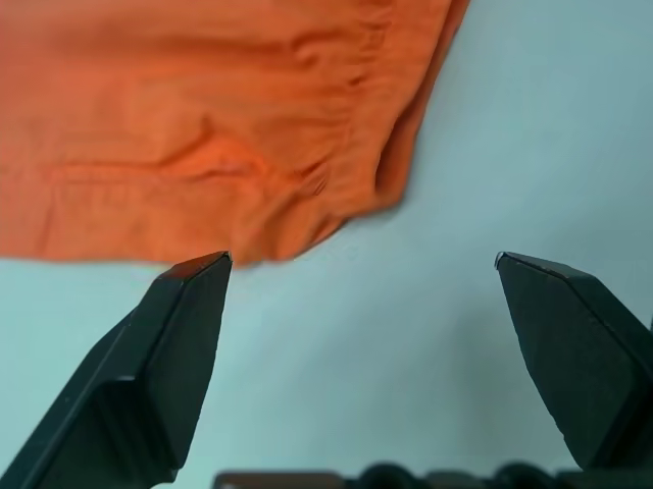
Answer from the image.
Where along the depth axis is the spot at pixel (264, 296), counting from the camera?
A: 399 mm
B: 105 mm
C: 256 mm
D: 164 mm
D
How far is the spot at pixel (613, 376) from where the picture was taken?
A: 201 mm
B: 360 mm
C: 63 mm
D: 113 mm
C
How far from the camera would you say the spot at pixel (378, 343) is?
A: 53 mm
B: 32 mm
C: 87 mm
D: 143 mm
D
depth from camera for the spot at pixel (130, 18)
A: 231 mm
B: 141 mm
A
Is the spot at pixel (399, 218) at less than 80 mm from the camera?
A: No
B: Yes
A
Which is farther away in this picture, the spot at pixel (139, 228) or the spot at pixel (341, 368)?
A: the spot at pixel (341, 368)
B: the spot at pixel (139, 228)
B
